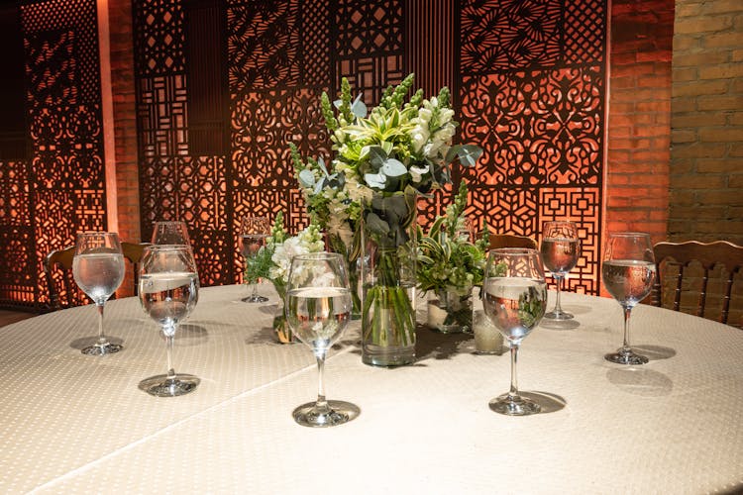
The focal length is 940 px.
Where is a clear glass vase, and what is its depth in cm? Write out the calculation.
Location: (388, 286)
Opposite edges: (384, 205), (388, 365)
Span in pixels = √((388 - 384)² + (365 - 205)²) = 160 px
True span ≈ 24.5 cm
Depth = focal length × true span / span in pixels = 940 × 24.5 / 160 = 143.9 cm
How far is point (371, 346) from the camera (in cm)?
143.1
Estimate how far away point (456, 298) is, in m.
1.59
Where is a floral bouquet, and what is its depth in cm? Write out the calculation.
Location: (383, 197)
Opposite edges: (377, 363), (389, 86)
Span in pixels = √((389 - 377)² + (363 - 86)²) = 277 px
True span ≈ 42.4 cm
Depth = focal length × true span / span in pixels = 940 × 42.4 / 277 = 143.9 cm
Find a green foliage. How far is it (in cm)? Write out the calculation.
Location: (451, 251)
Opposite edges: (447, 288), (462, 181)
Span in pixels = √((462 - 447)² + (288 - 181)²) = 108 px
True span ≈ 18.1 cm
Depth = focal length × true span / span in pixels = 940 × 18.1 / 108 = 157.5 cm
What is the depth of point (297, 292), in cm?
117.0
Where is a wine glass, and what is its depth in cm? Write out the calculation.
Location: (319, 326)
Opposite edges: (315, 252), (325, 425)
Span in pixels = √((325 - 315)² + (425 - 252)²) = 173 px
True span ≈ 21.8 cm
Depth = focal length × true span / span in pixels = 940 × 21.8 / 173 = 118.5 cm
